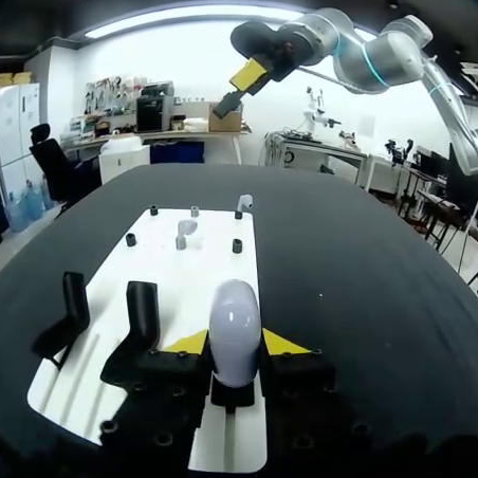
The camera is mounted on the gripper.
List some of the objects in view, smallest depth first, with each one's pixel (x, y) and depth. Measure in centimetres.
black angled plastic part: [61, 335]; 10.5 cm
black angled plastic part: [142, 297]; 12.8 cm
white board: [221, 249]; 24.1 cm
black office chair: [68, 183]; 164.3 cm
white plastic bin: [117, 157]; 176.4 cm
black 3D printer: [155, 104]; 207.1 cm
cardboard box: [231, 123]; 208.4 cm

